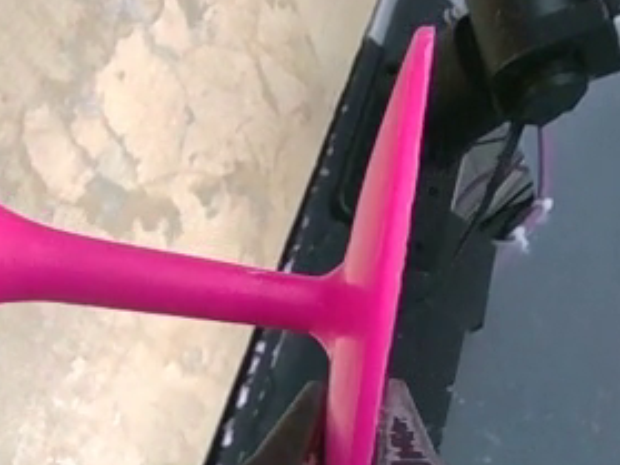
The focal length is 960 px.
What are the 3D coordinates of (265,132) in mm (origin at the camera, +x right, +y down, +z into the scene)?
(-21, -51, 496)

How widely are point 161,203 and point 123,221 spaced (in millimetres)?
22

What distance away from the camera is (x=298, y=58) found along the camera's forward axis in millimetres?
532

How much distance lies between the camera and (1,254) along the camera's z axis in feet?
0.408

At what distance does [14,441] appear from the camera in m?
0.364

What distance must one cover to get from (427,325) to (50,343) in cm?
20.0

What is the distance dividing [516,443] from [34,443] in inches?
10.31

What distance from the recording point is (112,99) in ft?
1.463

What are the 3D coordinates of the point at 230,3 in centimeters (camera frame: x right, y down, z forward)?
(-4.1, -12.1, 51.4)

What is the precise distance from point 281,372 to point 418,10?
271 mm

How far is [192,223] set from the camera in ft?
1.468

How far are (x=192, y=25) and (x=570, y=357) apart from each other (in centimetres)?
29.1

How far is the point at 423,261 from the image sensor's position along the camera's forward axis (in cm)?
51.6

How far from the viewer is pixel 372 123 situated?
0.533 m

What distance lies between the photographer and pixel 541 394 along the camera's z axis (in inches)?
21.22

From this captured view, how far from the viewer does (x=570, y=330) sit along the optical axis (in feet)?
1.893

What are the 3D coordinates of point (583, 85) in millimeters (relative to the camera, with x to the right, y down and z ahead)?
(134, -71, 454)
